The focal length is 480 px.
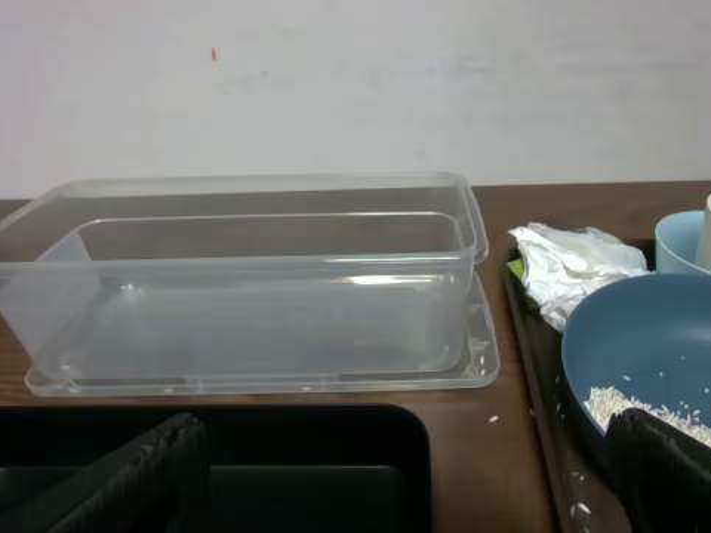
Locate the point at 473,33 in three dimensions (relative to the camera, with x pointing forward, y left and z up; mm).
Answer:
(512, -129, 255)

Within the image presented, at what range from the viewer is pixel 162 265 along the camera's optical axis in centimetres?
28.1

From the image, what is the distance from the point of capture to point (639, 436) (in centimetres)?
8.1

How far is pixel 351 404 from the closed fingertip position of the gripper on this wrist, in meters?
0.164

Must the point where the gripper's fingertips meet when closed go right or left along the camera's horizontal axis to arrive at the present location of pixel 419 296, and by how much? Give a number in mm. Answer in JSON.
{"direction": "right", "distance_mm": 29}

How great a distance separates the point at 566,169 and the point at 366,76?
27.0 cm

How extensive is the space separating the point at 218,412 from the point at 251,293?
0.068m

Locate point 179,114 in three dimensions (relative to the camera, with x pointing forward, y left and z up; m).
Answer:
(0.587, 0.204, 0.178)

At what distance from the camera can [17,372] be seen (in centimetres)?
36.9

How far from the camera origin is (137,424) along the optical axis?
0.274m

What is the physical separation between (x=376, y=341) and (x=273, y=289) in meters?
0.073

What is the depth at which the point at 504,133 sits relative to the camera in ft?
1.853

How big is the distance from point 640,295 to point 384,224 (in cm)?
19.7

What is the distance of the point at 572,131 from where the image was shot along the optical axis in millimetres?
555

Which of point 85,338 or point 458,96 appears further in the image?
point 458,96

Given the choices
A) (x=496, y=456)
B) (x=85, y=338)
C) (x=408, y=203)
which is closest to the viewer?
(x=496, y=456)

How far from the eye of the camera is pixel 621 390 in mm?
291

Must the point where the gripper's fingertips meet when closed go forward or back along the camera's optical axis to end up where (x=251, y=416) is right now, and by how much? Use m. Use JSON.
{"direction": "forward", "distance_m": 0.168}

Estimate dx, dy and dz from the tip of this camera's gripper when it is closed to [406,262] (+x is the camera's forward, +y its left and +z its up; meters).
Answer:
(0.172, -0.020, 0.036)

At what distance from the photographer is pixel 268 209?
1.327 feet

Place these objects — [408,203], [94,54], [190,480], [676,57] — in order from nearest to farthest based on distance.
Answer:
[190,480]
[408,203]
[676,57]
[94,54]

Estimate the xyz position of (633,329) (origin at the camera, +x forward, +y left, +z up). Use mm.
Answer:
(320, -196, -45)

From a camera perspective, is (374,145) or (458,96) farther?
(374,145)

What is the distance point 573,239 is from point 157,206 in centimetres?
34.8

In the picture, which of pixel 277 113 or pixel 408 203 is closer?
pixel 408 203

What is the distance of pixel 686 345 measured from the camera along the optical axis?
31.4 cm

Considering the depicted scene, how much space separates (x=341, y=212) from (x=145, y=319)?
6.36 inches
